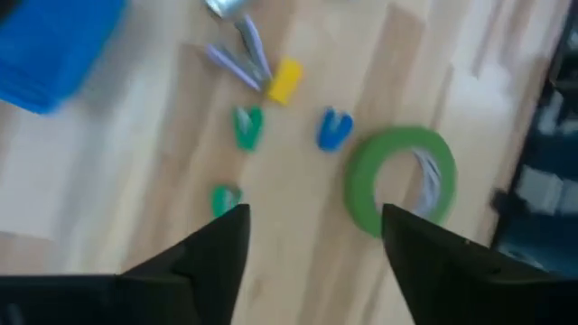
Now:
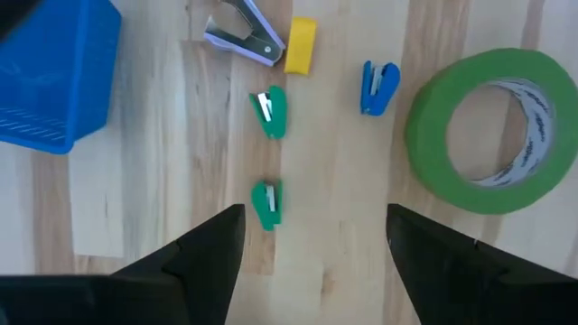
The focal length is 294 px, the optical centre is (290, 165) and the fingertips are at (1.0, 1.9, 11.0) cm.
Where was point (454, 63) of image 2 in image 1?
[388, 128]
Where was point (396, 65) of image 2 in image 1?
[351, 117]
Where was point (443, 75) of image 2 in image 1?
[381, 135]
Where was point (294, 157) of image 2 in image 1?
[256, 171]
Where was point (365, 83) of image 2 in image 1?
[327, 124]
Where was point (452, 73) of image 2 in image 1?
[387, 135]
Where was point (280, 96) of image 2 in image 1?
[258, 116]
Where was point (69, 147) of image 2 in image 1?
[43, 108]
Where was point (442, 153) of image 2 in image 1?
[369, 193]
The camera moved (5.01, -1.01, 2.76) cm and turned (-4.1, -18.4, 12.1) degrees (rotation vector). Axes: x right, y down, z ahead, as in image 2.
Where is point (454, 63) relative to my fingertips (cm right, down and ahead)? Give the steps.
Same point in image 1: (388, 128)
Lens distortion: small
Corrected for the turn = (388, 128) rotated by (4.1, 18.4, -12.1) degrees = (497, 63)
Shift in x = 497 - 454 = 43 px
Pixels from centre = 497 - 290 = 207 px
Depth = (focal length × move right - pixels from centre × move ahead) / shift = (294 × 5.01 - 207 × 2.76) / 43 = (1472.94 - 571.32) / 43 = 901.62 / 43 = 21.0 cm
Right of the camera ≈ 11.9 cm
Down from the camera ≈ -7.3 cm
From the fingertips = (right, down, depth) - fingertips = (11.9, -7.3, 21.0) - (1.0, 1.9, 11.0) = (10.9, -9.2, 10.0) cm
Between the fingers? no
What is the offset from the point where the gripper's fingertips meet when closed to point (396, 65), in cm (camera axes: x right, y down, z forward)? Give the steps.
Same point in image 1: (351, 117)
Lens distortion: small
Corrected for the turn = (351, 117) rotated by (4.1, 18.4, -12.1) degrees = (446, 63)
Shift in x = 446 - 396 = 50 px
Pixels from centre = 446 - 290 = 156 px
Depth = (focal length × move right - pixels from centre × move ahead) / shift = (294 × 5.01 - 156 × 2.76) / 50 = (1472.94 - 430.56) / 50 = 1042.38 / 50 = 20.8 cm
Right of the camera = (x - centre x) × depth / focal length = (396 - 290) × 20.8 / 294 = 7.5 cm
Down from the camera = (y - centre y) × depth / focal length = (65 - 165) × 20.8 / 294 = -7.1 cm
From the fingertips = (right, down, depth) - fingertips = (7.5, -7.1, 20.8) - (1.0, 1.9, 11.0) = (6.5, -9.0, 9.8) cm
Between the fingers? no
